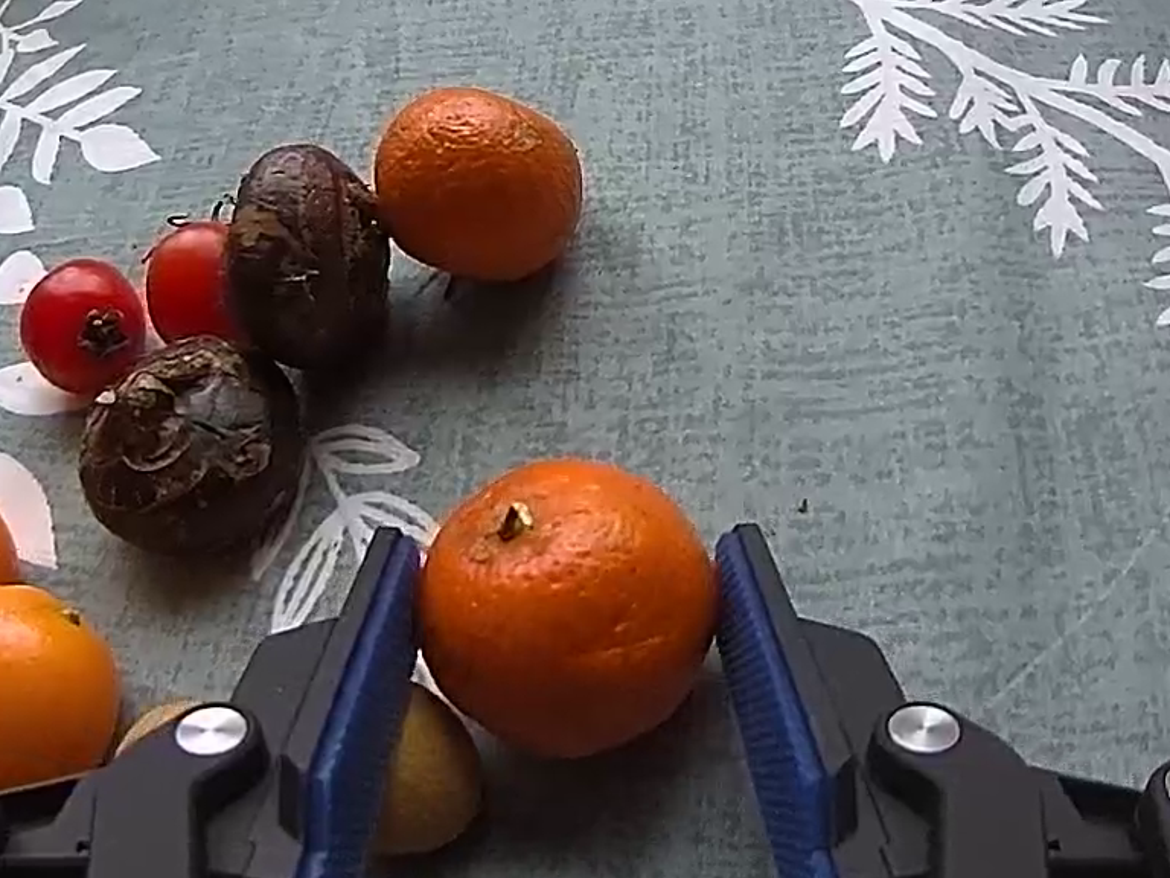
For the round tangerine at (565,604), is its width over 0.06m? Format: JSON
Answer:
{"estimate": false}
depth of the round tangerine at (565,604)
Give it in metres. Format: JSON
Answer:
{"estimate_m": 0.105}
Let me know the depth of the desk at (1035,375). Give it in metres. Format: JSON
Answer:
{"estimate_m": 0.143}
